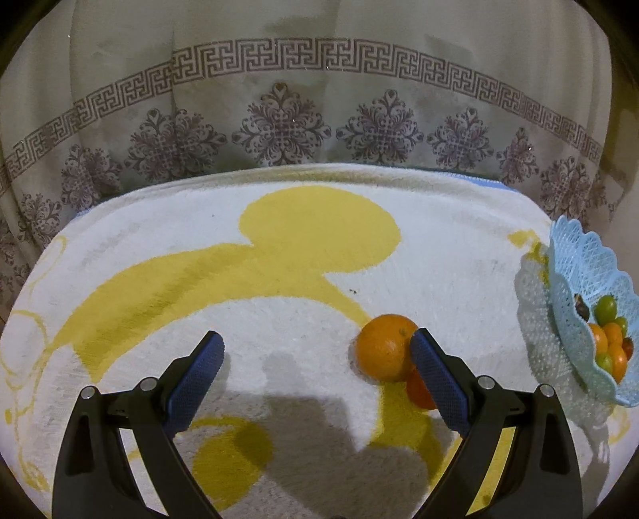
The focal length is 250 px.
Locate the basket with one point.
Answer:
[583,260]

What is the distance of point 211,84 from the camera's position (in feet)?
0.746

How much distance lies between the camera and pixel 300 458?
98 mm

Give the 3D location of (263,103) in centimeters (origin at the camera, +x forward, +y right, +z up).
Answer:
(27.6, -7.2, 21.7)

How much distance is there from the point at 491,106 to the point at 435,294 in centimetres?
36.8

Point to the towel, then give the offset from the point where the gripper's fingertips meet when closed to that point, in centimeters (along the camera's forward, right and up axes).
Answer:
(304,248), offset (7.0, -1.0, 4.7)

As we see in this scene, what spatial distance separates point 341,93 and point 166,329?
33.3cm

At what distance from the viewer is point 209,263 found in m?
0.182

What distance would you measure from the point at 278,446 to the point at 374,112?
0.378 metres

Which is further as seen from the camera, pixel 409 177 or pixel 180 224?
pixel 409 177

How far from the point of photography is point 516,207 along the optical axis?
0.821ft

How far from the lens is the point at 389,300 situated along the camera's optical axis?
166mm

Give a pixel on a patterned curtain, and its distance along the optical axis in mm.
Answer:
(304, 100), 284 mm

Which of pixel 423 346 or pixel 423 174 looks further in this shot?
pixel 423 174

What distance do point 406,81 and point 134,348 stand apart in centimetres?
42.1

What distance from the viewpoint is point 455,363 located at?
78mm

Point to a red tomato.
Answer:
[420,390]

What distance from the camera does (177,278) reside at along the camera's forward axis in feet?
0.551

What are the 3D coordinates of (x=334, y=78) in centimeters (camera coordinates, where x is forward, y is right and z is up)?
(25.6, 2.3, 24.5)

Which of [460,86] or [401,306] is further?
[460,86]

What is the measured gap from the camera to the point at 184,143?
286 millimetres
